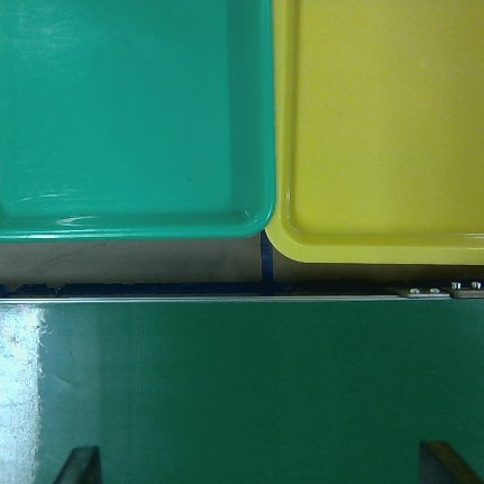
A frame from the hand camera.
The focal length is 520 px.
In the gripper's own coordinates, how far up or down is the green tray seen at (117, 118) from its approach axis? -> Up by 14.9 cm
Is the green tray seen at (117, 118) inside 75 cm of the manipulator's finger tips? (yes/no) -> Yes
